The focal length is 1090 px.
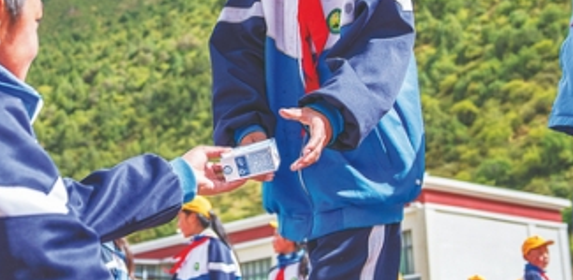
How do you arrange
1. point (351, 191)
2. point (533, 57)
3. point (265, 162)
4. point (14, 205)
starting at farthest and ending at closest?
point (533, 57) → point (351, 191) → point (265, 162) → point (14, 205)

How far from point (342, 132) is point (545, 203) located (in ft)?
113

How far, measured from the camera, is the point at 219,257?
1115 cm

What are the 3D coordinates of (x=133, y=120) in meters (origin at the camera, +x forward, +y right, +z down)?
(74.99, -10.57, -1.35)

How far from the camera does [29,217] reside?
199 cm

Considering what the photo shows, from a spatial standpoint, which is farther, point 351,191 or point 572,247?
point 572,247

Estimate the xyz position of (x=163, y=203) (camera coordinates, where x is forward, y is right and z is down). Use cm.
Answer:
(252, -28, 15)

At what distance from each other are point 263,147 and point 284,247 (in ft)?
29.3

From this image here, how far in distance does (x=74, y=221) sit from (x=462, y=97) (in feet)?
186

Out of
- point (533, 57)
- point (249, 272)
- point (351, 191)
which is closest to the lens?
point (351, 191)

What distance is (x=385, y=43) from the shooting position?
3.50 meters

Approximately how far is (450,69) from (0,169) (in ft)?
195

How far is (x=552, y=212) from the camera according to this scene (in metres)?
37.0

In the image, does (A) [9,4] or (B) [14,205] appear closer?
(B) [14,205]

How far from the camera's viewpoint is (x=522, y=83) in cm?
5459

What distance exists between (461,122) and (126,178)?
174 ft

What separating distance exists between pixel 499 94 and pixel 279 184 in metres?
52.5

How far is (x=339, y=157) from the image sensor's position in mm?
3508

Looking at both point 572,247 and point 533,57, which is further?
point 533,57

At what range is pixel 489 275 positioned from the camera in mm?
33862

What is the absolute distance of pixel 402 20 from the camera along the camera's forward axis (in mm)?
3598

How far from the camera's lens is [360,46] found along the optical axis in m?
3.55

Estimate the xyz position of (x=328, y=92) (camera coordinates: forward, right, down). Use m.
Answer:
(3.15, 0.12, -0.14)
